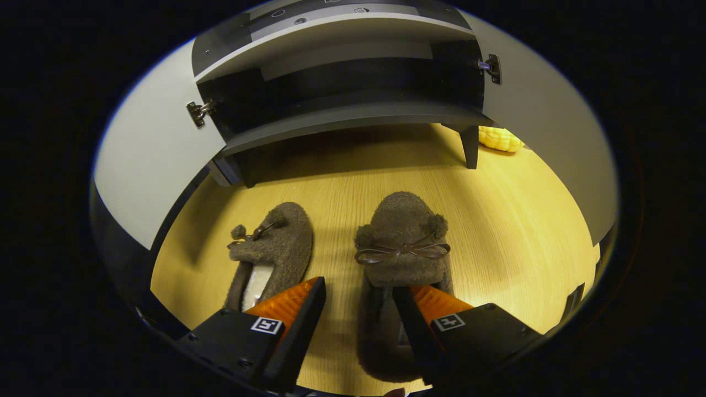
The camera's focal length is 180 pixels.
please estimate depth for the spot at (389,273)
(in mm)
I'd say 123 mm.
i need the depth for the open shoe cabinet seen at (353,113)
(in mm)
That's 238 mm.
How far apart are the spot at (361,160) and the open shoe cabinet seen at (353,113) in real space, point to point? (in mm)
Close to 125 mm.
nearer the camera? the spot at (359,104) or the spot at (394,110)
It's the spot at (394,110).
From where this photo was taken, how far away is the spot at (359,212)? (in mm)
Its depth is about 258 mm.
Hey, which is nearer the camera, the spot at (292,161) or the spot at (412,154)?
The spot at (412,154), by the look of it.
